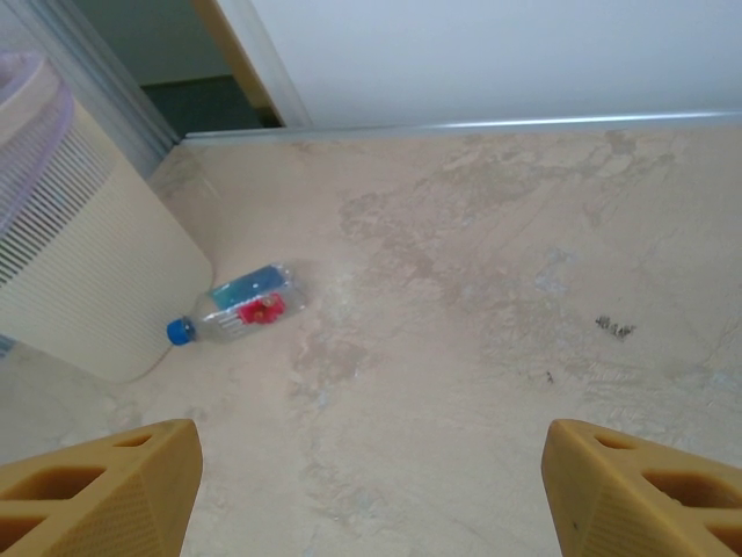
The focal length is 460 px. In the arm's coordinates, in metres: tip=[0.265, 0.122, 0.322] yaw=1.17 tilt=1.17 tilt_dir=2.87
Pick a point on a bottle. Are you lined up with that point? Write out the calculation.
Bottle: pixel (263, 296)
Going straight down, the gripper lands: below the image
Offset right in the image ≈ -0.212 m
Offset up in the image ≈ 0.270 m
Image right, in the arm's axes = (cos(yaw), sin(yaw)) = (cos(1.17), sin(1.17)) = (0.390, 0.921)
Image up, in the arm's axes = (-sin(yaw), cos(yaw)) = (-0.921, 0.390)
Move = offset right × image right + offset up × image up = -0.212 × (0.390, 0.921) + 0.270 × (-0.921, 0.390) = (-0.331, -0.090) m
Goal = tip + move = (0.265, 0.122) + (-0.331, -0.090) = (-0.066, 0.032) m
Length of the move = √((-0.331)² + (-0.090)²) = 0.343 m
Lined up (within 0.02 m)? 0.343 ≥ 0.02, so no
